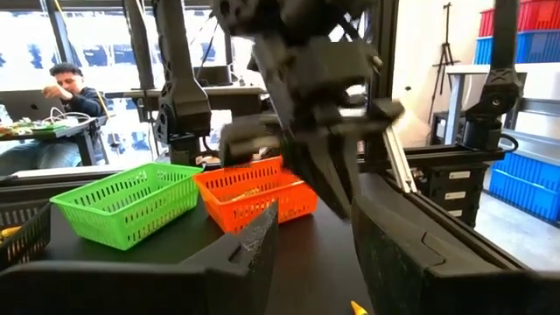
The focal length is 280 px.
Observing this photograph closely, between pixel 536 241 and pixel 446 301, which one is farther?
pixel 536 241

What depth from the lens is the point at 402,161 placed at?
1.552 feet

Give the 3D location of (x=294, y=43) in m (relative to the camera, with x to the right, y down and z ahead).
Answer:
(0.011, -0.113, 0.274)

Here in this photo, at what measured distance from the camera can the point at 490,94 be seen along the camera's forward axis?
54.6cm

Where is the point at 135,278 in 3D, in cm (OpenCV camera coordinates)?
(-1.8, 1.5, 3.5)

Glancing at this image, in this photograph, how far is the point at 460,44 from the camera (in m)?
3.058

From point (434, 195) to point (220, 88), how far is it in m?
0.597

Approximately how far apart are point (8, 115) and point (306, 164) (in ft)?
7.390

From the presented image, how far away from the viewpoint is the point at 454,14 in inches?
116.69

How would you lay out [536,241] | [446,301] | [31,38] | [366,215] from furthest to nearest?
1. [31,38]
2. [536,241]
3. [366,215]
4. [446,301]

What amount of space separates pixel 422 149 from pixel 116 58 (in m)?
3.082

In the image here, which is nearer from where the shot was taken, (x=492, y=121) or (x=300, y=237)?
(x=300, y=237)

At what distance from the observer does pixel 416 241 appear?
0.067 m

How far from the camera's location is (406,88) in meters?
3.083

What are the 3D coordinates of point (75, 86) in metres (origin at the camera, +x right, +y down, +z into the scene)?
(-1.580, -0.564, 2.140)

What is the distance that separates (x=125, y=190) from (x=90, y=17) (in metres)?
3.083

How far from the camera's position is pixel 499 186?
2186 mm

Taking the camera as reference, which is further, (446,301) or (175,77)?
(175,77)

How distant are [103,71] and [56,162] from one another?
1318mm

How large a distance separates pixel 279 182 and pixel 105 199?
0.824 feet

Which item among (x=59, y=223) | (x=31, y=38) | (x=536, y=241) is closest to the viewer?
(x=59, y=223)

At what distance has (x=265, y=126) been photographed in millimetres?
235

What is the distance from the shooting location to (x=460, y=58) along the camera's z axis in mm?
3100
